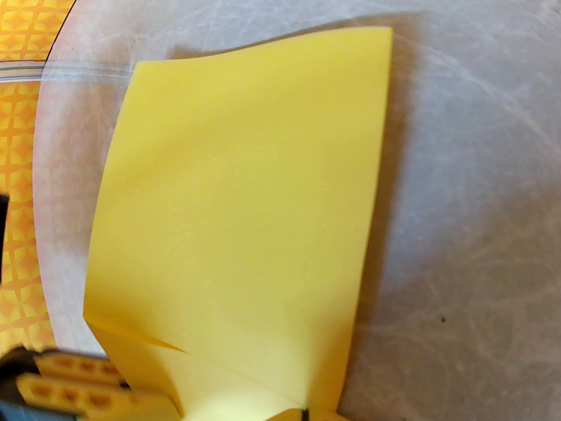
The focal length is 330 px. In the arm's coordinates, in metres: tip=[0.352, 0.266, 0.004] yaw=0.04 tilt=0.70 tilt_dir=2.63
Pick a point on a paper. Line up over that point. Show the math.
Paper: at (236, 202)
Going straight down, the gripper lands at: (309, 410)
Offset right in the image ≈ -0.019 m
Offset up in the image ≈ 0.061 m
Image right, in the arm's axes = (cos(yaw), sin(yaw)) = (cos(0.04), sin(0.04)) = (0.999, 0.040)
Image up, in the arm's axes = (-sin(yaw), cos(yaw)) = (-0.040, 0.999)
Move = offset right · image right + offset up · image up = -0.019 · (0.999, 0.040) + 0.061 · (-0.040, 0.999) = (-0.021, 0.060) m
Goal = tip + move = (0.352, 0.266) + (-0.021, 0.060) = (0.331, 0.326) m
Length of the move = √((-0.021)² + 0.060²) = 0.064 m
Already lined up (within 0.02 m)? 0.064 ≥ 0.02, so no
